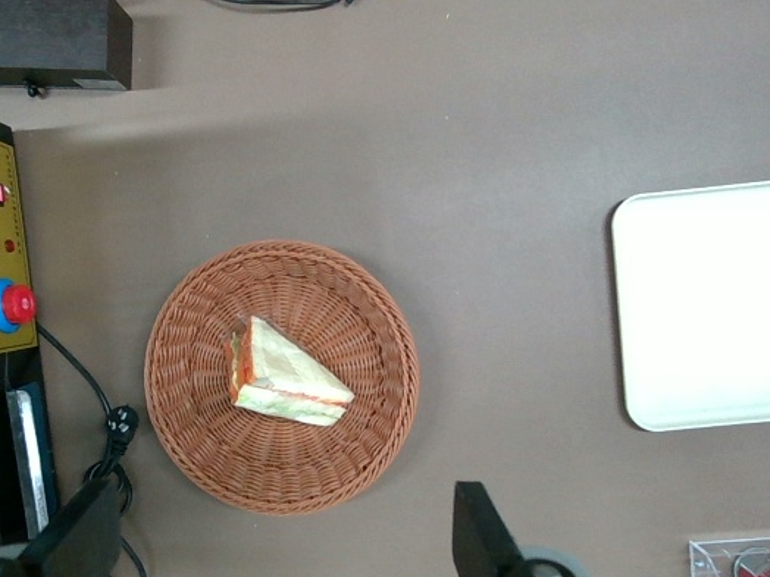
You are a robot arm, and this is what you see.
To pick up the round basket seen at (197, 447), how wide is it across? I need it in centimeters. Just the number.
29.4

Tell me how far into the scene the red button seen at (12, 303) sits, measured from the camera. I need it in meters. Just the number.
0.585

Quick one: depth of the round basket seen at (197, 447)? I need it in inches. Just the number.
24.9

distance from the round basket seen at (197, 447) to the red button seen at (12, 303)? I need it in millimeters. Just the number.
245

